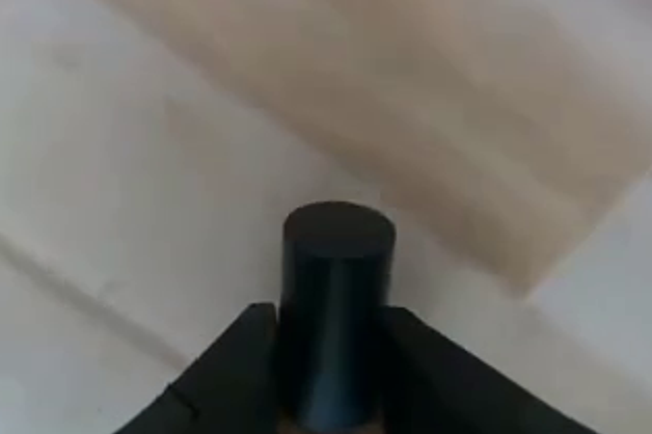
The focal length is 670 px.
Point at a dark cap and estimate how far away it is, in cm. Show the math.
Position in the image: (339, 235)
Endpoints: (324, 433), (342, 201)
Span in pixels = sqrt((342 - 324)**2 + (433 - 201)**2) = 233 px
Physical span ~ 3.3 cm
Distance = focal length * physical span / span in pixels = 670 * 3.3 / 233 = 9.5 cm
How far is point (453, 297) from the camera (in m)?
0.116
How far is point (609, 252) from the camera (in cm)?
11.2
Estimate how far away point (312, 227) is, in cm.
9.4
